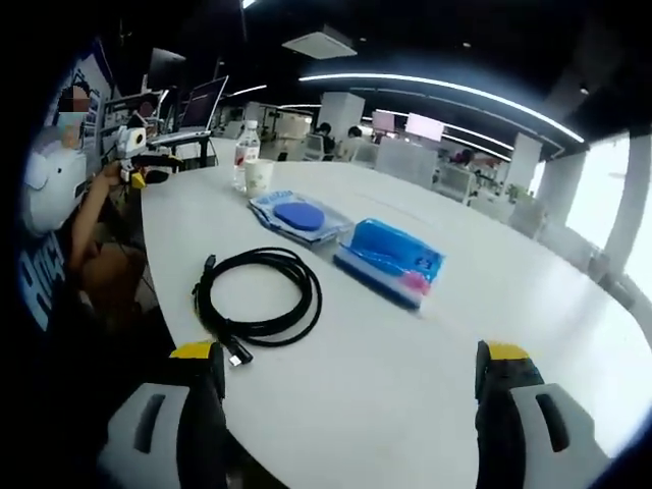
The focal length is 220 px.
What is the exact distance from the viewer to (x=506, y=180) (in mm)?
3984

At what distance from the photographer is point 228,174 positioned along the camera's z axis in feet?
2.071

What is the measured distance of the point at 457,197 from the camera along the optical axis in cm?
240.6

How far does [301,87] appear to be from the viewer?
449.4cm

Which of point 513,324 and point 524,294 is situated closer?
point 513,324

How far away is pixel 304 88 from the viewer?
4.510m

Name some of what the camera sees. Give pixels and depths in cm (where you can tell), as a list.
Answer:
- cable (257,295)
- table (409,386): 15.3 cm

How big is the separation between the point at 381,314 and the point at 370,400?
0.104 metres

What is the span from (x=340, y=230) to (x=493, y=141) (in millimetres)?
5705

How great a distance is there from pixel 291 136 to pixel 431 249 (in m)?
5.601

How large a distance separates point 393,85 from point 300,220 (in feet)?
17.078

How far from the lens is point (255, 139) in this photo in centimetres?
45.0

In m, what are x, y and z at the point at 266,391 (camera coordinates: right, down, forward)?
(-0.058, 0.107, 0.128)

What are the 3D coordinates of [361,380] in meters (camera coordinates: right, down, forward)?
(0.014, 0.109, 0.154)

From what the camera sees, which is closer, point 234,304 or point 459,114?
point 234,304

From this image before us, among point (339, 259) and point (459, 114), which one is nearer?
point (339, 259)

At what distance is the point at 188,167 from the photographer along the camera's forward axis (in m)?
1.547

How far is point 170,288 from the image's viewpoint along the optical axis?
0.183 meters
